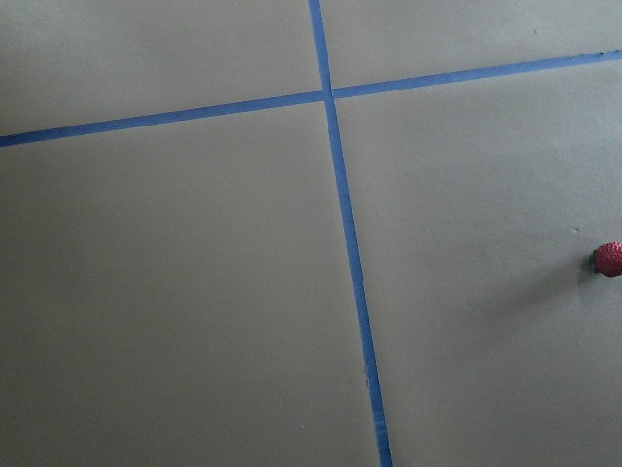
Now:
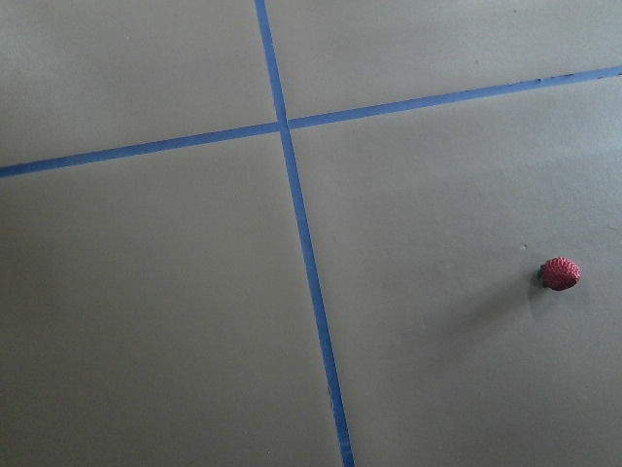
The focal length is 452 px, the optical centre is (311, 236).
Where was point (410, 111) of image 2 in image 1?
[462, 83]
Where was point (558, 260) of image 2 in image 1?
[613, 245]
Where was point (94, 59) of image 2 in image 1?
[136, 21]
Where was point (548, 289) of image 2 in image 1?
[600, 275]
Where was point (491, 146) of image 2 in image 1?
[546, 122]
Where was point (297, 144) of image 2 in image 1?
[342, 114]
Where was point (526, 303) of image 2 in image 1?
[575, 288]
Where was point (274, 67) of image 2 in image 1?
[320, 33]
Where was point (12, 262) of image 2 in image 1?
[51, 226]
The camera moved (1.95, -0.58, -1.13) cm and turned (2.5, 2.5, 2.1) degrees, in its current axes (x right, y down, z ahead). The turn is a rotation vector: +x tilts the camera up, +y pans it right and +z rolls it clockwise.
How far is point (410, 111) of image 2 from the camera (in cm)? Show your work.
In image 1: (462, 83)
Lens distortion: small
With the camera's turn undone = (462, 83) rotated by (-2.5, -2.5, -2.1) degrees = (433, 102)
Shift in x = 433 - 410 = 23 px
Pixels from centre = 433 - 311 = 122 px
Depth = (focal length * move right - pixels from centre * move ahead) / shift = (452 * 1.95 - 122 * (-1.13)) / 23 = (881.4 - (-137.86)) / 23 = 1019.26 / 23 = 44.3 cm
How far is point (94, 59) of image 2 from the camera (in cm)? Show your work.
In image 1: (136, 21)
Lens distortion: small
With the camera's turn undone = (136, 21) rotated by (-2.5, -2.5, -2.1) degrees = (109, 48)
Shift in x = 109 - 94 = 15 px
Pixels from centre = 109 - 311 = -202 px
Depth = (focal length * move right - pixels from centre * move ahead) / shift = (452 * 1.95 - (-202) * (-1.13)) / 15 = (881.4 - 228.26) / 15 = 653.14 / 15 = 43.5 cm
